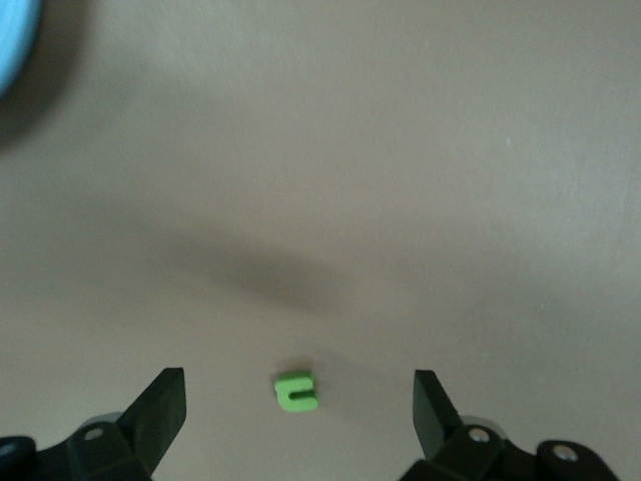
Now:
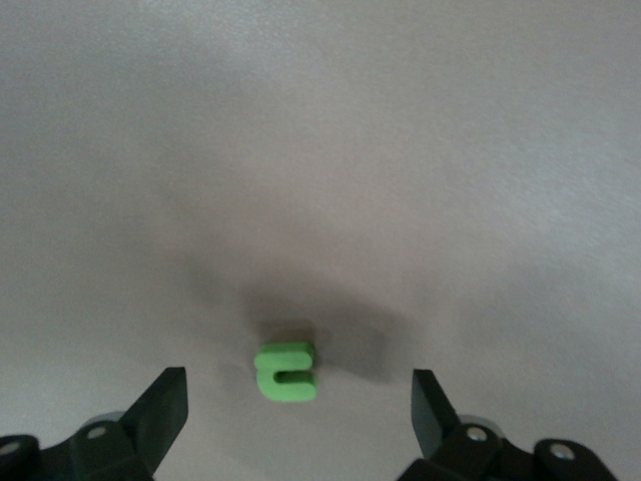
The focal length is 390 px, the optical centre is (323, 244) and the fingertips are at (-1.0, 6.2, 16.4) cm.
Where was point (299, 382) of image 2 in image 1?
[306, 398]
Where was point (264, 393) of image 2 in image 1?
[282, 406]
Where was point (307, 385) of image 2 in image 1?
[313, 399]
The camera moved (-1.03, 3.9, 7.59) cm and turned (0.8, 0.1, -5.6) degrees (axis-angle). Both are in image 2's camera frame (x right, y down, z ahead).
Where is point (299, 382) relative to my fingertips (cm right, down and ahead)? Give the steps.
Match in image 1: (306, 398)
Lens distortion: small
Without the rotation = (306, 398) rotated by (-0.8, -0.1, 5.6) degrees = (290, 402)
Shift in y = 402 - 382 = 20 px
Pixels from centre = 402 - 244 = 158 px
Depth = (focal length · move down - pixels from centre · move ahead) / shift = (390 · 3.9 - 158 · 7.59) / 20 = (1521 - 1199.22) / 20 = 321.78 / 20 = 16.1 cm
Right of the camera = (x - centre x) · depth / focal length = (299 - 323) · 16.1 / 390 = -1.0 cm
Down from the camera = (y - centre y) · depth / focal length = (382 - 244) · 16.1 / 390 = 5.7 cm
Offset = (right, down, depth) - fingertips = (-1.0, 5.7, 16.1) - (-1.0, 6.2, 16.4) = (0.0, -0.5, -0.3) cm
Is that point where the fingertips would close? yes
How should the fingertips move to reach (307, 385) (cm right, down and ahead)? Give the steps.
Match in image 1: (313, 399)
Lens distortion: small
Without the rotation = (313, 399) rotated by (-0.8, -0.1, 5.6) degrees = (297, 404)
Shift in y = 404 - 385 = 19 px
Pixels from centre = 404 - 244 = 160 px
Depth = (focal length · move down - pixels from centre · move ahead) / shift = (390 · 3.9 - 160 · 7.59) / 19 = (1521 - 1214.4) / 19 = 306.6 / 19 = 16.1 cm
Right of the camera = (x - centre x) · depth / focal length = (307 - 323) · 16.1 / 390 = -0.7 cm
Down from the camera = (y - centre y) · depth / focal length = (385 - 244) · 16.1 / 390 = 5.8 cm
Offset = (right, down, depth) - fingertips = (-0.7, 5.8, 16.1) - (-1.0, 6.2, 16.4) = (0.3, -0.4, -0.3) cm
Is that point where the fingertips would close? yes
